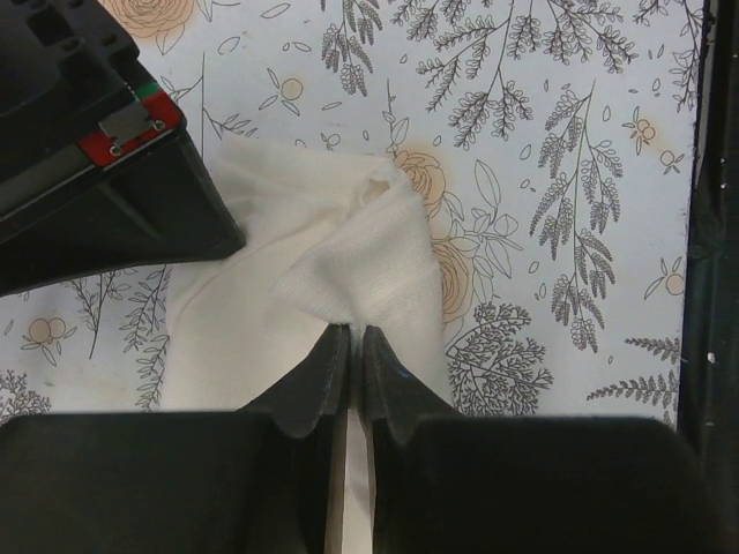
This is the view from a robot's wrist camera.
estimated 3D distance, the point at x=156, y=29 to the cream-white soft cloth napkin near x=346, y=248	0.133 metres
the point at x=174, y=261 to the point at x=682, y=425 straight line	0.209 metres
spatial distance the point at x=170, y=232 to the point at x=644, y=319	0.185 metres
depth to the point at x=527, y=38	0.187 metres
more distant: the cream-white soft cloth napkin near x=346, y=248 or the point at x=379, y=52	The point at x=379, y=52
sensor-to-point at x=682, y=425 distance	0.182 metres
